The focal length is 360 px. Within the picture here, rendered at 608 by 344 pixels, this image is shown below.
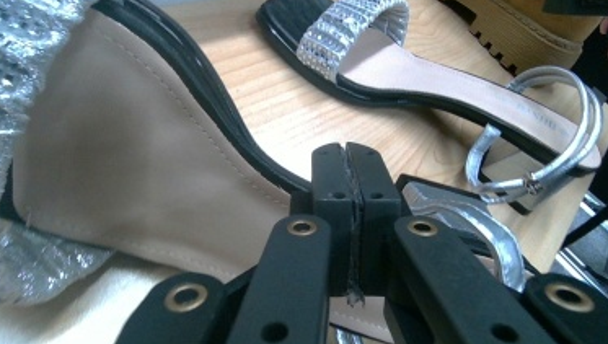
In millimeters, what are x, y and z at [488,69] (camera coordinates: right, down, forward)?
(188, -105, 353)

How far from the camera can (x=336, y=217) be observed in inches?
3.34

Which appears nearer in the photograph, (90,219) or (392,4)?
(90,219)

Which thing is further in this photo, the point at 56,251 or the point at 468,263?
the point at 56,251

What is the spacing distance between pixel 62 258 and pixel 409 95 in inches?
8.22

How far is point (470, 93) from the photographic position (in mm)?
235

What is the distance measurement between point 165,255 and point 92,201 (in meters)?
0.031

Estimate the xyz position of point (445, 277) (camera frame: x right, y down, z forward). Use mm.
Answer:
(25, 19, 60)

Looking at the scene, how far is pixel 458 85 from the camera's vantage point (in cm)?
24.2

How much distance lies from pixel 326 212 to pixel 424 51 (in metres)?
0.289

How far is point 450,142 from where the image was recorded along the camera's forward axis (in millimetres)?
259

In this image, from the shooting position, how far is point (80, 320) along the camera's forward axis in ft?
0.411

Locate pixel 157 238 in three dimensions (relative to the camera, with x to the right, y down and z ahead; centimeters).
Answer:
(-5.2, 2.4, 12.7)

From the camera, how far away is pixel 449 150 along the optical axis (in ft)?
0.831

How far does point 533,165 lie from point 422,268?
0.652 ft

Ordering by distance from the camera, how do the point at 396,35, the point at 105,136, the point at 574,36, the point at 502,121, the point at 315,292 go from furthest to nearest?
1. the point at 574,36
2. the point at 396,35
3. the point at 502,121
4. the point at 105,136
5. the point at 315,292

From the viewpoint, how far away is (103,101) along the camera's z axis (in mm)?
108

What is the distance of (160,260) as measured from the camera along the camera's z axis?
13.3 centimetres

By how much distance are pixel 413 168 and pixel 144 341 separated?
20.2 cm

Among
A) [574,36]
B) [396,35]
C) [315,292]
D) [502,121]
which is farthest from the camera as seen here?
[574,36]

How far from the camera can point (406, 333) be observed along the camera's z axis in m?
0.073

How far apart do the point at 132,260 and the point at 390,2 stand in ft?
0.715

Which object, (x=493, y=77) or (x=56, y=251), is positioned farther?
(x=493, y=77)
